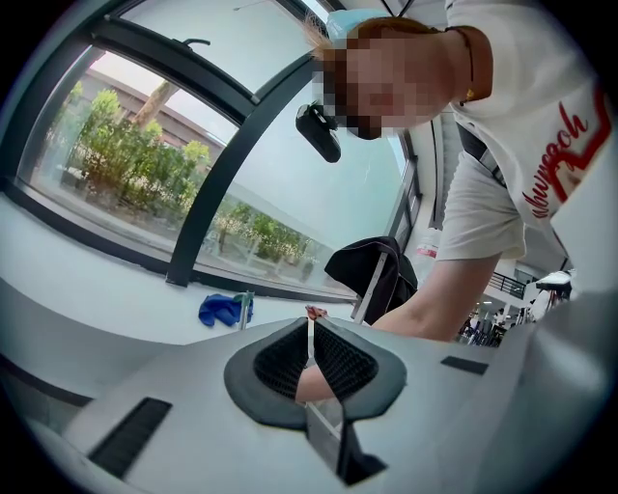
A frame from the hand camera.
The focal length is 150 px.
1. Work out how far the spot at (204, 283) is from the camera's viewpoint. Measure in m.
The depth is 0.474 metres.
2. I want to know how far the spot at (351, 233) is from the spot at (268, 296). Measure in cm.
79.6 centimetres
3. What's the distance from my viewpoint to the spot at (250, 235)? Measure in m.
Estimated at 0.634 metres.
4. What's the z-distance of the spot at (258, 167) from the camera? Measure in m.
Maybe 0.557 metres.
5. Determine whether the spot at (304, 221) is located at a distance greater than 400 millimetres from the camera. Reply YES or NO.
YES
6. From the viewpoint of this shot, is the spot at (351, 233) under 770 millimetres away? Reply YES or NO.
NO
